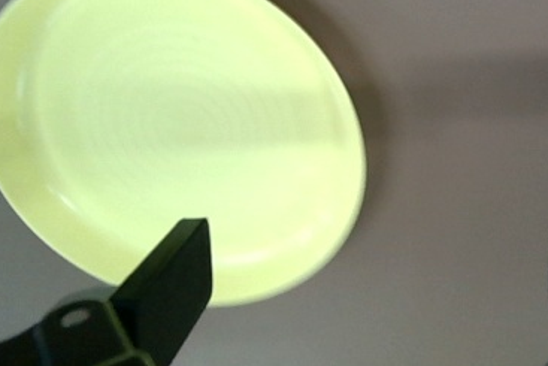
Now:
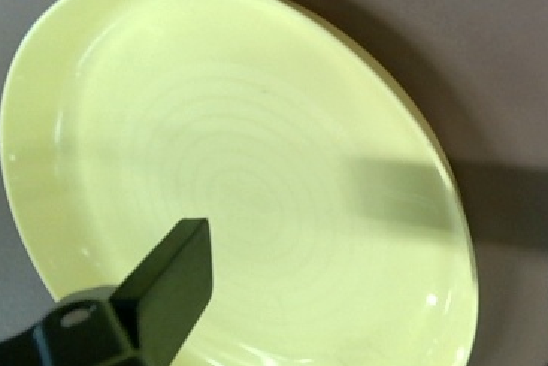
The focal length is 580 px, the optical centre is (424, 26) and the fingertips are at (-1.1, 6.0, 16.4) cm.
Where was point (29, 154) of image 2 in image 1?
out of view
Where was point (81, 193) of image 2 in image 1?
[46, 146]
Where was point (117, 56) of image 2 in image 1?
[71, 31]
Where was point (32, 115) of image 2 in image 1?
out of view
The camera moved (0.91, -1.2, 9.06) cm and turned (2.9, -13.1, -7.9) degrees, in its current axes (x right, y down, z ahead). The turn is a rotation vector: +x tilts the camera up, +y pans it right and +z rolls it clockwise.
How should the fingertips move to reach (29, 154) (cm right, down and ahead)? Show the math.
Same point in image 1: out of view, so can't triangulate
Depth by eye ≈ 21.5 cm
Right of the camera ≈ -14.9 cm
Down from the camera ≈ 4.8 cm
From the fingertips = (right, down, depth) − fingertips = (-14.9, 4.8, 21.5) − (-1.1, 6.0, 16.4) = (-13.8, -1.2, 5.1) cm
Between the fingers? no
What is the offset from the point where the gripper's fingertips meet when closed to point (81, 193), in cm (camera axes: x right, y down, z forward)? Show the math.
Same point in image 1: (46, 146)
Lens distortion: small
Without the rotation = (46, 146) rotated by (-2.9, 13.1, 7.9) degrees = (197, 122)
Shift in x = 197 − 81 = 116 px
Pixels from centre = 197 − 424 = -227 px
Depth = (focal length × move right − pixels from centre × move ahead) / shift = (580 × 0.91 − (-227) × 9.06) / 116 = (527.8 − (-2056.62)) / 116 = 2584.42 / 116 = 22.3 cm
Right of the camera ≈ -13.4 cm
Down from the camera ≈ 6.5 cm
From the fingertips = (right, down, depth) − fingertips = (-13.4, 6.5, 22.3) − (-1.1, 6.0, 16.4) = (-12.3, 0.5, 5.9) cm
Between the fingers? no
